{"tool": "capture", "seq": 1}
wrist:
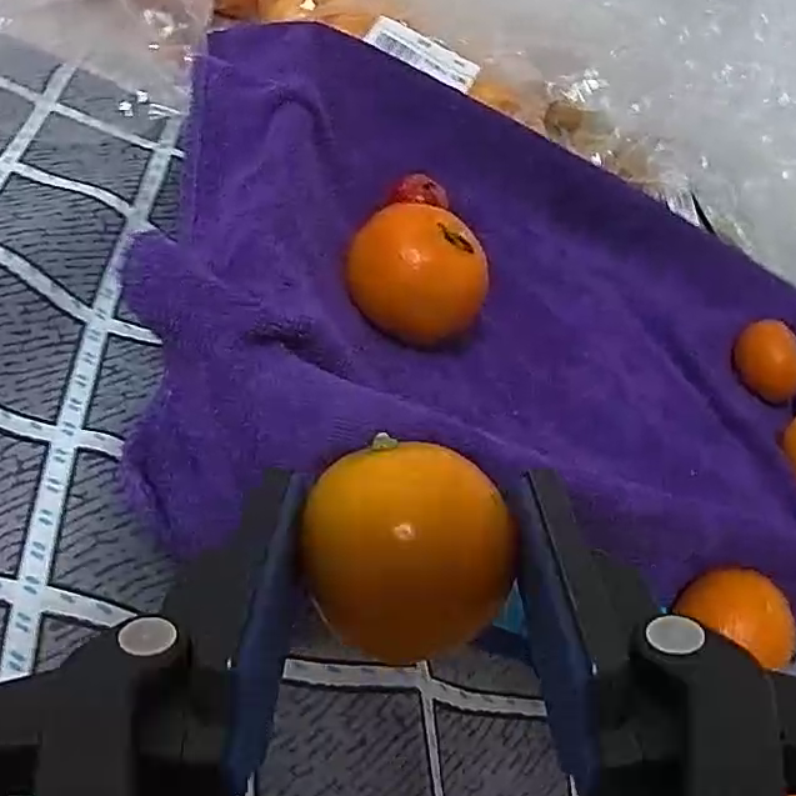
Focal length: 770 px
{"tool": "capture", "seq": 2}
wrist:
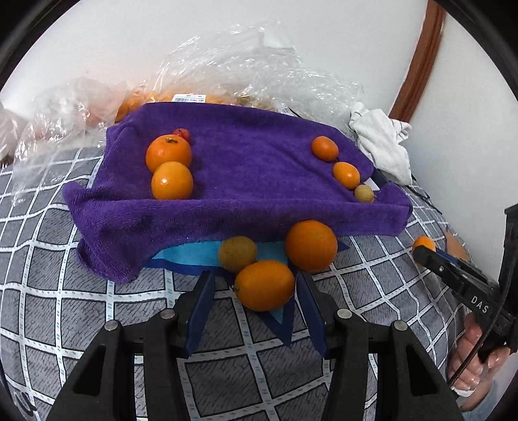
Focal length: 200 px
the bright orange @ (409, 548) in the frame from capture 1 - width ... 30 mm
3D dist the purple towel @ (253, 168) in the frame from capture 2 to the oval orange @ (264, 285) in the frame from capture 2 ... 141 mm
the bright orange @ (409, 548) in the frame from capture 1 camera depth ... 99 mm
